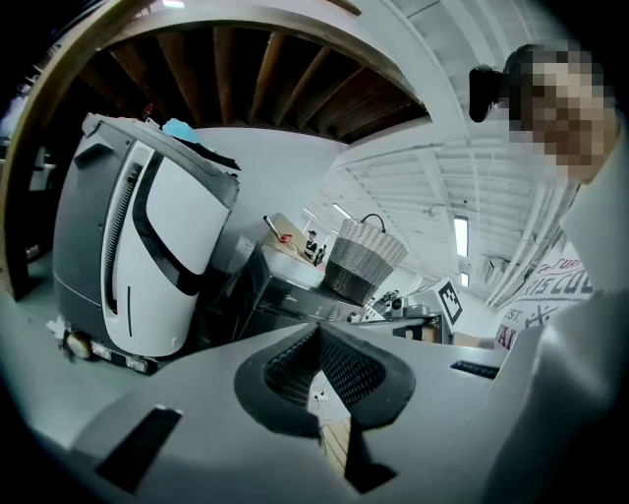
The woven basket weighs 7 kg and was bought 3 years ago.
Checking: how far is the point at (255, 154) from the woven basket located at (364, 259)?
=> 154 cm.
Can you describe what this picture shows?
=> A fisheye view of a workshop-like room with a person at the right, a big grey and white machine at the left, a basket on a dark surface, and wooden stairs overhead.
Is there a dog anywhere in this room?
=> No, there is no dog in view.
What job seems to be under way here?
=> No clear task is under way; the gripper just seems to be held up in the room with nothing plainly in its grasp.
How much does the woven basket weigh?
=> 7 kg
